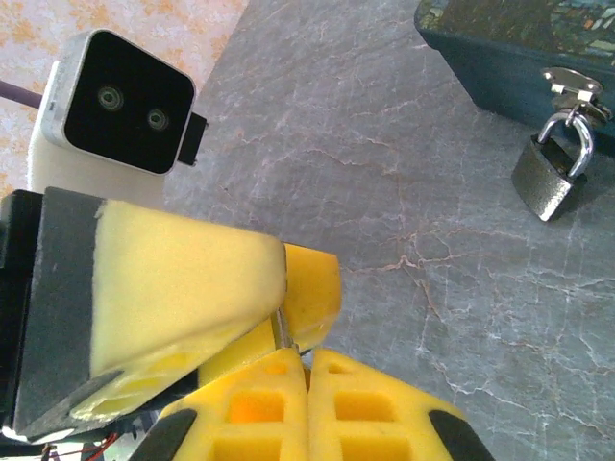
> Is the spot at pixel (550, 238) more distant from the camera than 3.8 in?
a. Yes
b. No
a. Yes
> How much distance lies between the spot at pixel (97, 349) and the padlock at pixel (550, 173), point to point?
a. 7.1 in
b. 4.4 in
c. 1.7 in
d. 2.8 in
a. 7.1 in
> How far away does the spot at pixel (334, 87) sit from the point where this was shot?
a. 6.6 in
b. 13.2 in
b. 13.2 in
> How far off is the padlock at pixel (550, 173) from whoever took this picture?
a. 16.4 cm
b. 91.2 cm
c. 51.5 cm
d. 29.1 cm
a. 16.4 cm
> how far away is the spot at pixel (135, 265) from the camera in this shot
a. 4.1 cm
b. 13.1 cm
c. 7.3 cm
c. 7.3 cm
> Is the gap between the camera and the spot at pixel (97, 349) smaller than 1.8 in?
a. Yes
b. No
b. No
